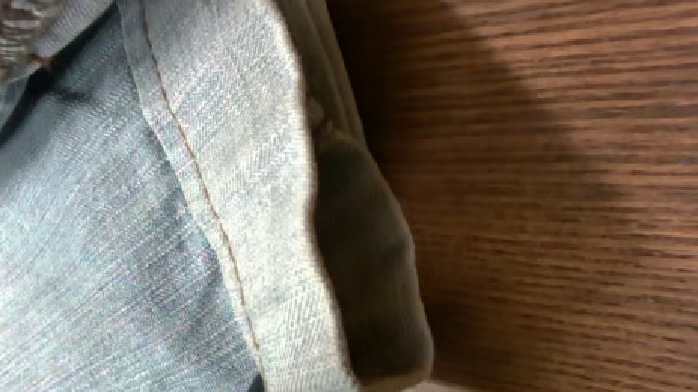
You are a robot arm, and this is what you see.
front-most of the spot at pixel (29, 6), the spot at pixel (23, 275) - the spot at pixel (29, 6)
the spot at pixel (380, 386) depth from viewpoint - 7.8 cm
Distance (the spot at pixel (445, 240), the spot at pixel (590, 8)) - 4.3 cm
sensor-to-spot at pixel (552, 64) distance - 8.0 cm
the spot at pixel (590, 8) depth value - 7.7 cm
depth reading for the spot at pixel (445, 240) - 9.2 cm
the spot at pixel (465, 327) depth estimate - 9.4 cm
